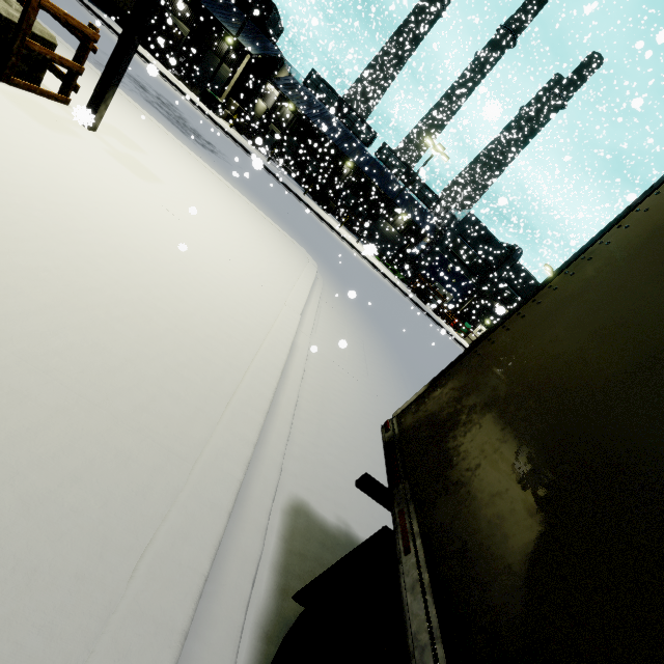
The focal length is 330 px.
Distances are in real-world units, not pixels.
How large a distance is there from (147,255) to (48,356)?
1.99 metres

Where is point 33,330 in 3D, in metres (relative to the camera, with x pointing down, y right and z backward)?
(-0.01, -1.94, -2.16)

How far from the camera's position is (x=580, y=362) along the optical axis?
154 cm

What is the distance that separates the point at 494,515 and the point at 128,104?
1153 cm

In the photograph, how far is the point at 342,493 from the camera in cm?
351

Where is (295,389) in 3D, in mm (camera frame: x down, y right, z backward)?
(738, -472, -4258)

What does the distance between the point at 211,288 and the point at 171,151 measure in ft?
19.4

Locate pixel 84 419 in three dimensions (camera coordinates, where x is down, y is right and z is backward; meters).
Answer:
(0.52, -1.46, -1.96)

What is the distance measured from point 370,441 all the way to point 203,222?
470 cm

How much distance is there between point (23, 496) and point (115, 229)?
3083mm

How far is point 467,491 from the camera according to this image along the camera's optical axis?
1.57 metres

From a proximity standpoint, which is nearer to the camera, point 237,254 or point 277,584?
point 277,584

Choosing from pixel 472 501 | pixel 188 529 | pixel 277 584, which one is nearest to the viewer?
pixel 472 501

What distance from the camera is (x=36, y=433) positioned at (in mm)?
1743

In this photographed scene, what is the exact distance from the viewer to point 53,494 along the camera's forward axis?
1.61 meters

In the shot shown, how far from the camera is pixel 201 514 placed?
1992 mm

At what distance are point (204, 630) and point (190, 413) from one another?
131 centimetres

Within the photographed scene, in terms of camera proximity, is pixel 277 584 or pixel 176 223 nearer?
pixel 277 584

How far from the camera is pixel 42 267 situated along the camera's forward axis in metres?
2.61

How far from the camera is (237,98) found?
33906mm

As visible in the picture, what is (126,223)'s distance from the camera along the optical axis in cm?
401

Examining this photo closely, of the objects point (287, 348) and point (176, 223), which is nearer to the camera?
point (287, 348)

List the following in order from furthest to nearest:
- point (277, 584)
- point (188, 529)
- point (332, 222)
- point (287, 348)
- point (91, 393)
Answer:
point (332, 222) > point (287, 348) > point (277, 584) > point (91, 393) > point (188, 529)
